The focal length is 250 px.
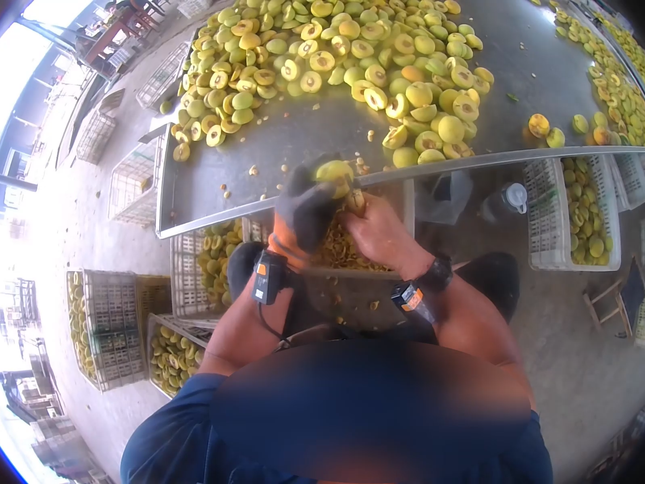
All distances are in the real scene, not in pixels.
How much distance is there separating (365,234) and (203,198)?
19.17 inches

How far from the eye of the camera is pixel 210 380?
26.0 cm

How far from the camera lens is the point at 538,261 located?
0.690m

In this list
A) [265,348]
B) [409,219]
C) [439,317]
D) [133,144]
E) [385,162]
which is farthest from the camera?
[133,144]

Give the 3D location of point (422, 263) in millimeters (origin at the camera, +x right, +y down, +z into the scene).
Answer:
(132, 28, 310)

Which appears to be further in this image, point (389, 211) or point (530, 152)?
point (530, 152)

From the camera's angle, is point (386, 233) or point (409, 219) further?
point (409, 219)

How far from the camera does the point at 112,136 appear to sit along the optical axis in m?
1.637

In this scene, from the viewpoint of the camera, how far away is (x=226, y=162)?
0.618 meters

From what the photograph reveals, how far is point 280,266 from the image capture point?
12.74 inches

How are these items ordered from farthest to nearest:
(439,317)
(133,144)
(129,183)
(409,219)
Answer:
(133,144)
(129,183)
(409,219)
(439,317)

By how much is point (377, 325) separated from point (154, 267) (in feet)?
3.729

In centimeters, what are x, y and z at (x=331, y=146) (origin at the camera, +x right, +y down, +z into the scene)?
(2.1, -21.8, 54.0)

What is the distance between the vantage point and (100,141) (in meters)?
1.594

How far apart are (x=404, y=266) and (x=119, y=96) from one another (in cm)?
348.5

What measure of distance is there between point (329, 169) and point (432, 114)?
0.966 feet

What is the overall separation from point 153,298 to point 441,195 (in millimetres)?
1235

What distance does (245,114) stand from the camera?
1.956ft

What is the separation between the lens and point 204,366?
0.322 m

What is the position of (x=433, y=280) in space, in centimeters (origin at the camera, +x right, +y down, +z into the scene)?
(14.5, 5.0, 30.1)

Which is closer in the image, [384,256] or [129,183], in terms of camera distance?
[384,256]

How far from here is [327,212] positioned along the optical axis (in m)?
0.364

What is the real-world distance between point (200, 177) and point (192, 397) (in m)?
0.586
